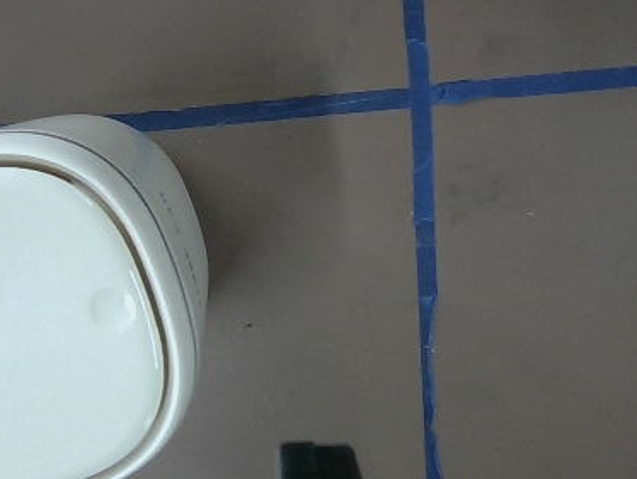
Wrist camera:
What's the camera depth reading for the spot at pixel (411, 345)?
Approx. 413 mm
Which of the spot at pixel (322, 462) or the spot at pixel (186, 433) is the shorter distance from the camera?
The spot at pixel (322, 462)
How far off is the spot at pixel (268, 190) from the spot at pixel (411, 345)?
Approx. 110 mm
